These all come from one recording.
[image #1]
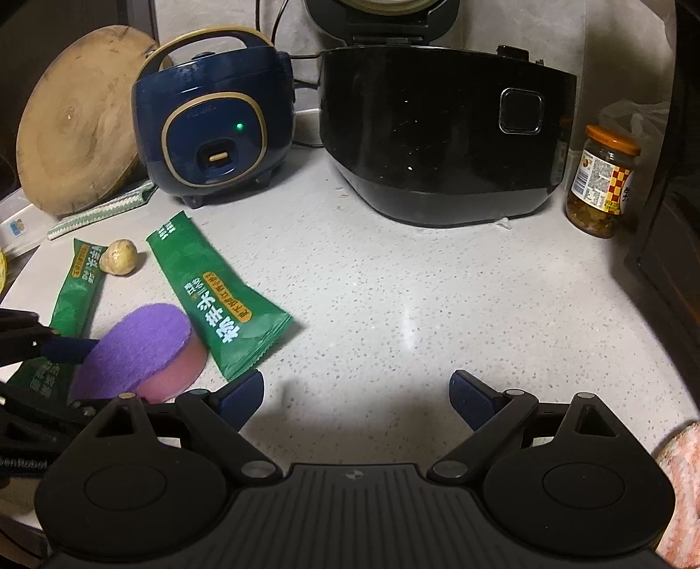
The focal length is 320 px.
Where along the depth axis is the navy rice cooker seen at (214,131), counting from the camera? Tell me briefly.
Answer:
Its depth is about 29.0 centimetres.
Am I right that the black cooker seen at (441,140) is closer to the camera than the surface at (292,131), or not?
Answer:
yep
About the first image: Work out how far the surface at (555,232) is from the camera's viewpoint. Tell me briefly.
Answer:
About 30.0 centimetres.
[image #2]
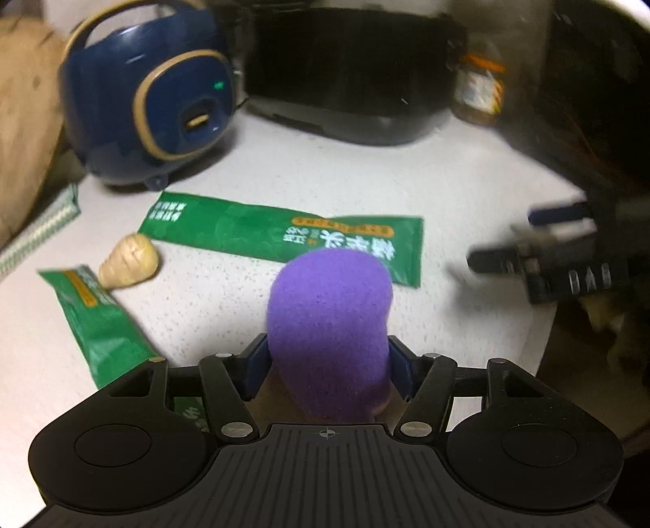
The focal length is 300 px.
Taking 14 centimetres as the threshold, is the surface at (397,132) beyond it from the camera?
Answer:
yep
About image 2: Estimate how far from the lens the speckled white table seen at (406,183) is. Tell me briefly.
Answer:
Approximately 29.2 centimetres.
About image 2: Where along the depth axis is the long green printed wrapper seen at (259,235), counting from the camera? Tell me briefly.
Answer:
Roughly 21.9 centimetres.
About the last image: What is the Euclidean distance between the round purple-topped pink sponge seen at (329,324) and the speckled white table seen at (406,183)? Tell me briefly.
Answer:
My estimate is 20.3 centimetres.
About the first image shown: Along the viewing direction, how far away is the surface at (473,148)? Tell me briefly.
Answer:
Close to 23.4 centimetres.
